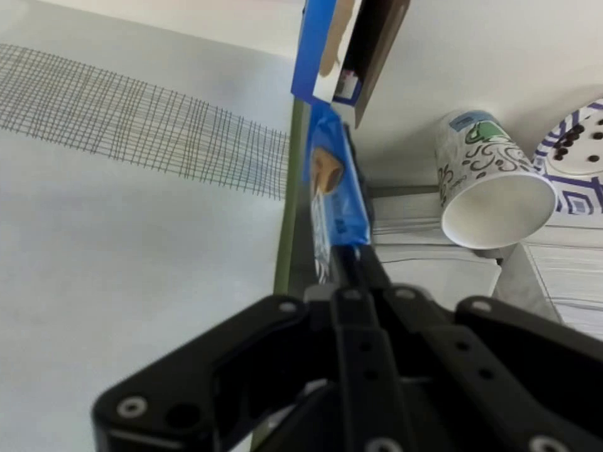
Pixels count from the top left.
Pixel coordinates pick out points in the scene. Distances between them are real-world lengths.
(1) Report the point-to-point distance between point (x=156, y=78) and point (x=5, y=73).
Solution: Around 0.095 m.
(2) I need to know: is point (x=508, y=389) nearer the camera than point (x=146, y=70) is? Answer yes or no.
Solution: yes
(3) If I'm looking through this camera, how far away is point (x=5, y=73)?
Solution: Looks like 0.284 m.
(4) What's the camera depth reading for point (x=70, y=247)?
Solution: Its depth is about 0.251 m.
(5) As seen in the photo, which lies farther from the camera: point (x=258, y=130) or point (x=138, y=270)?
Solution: The more distant is point (x=258, y=130).
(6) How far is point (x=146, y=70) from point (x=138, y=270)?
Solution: It's about 0.154 m.
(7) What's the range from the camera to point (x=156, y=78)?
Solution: 0.323 m, roughly.
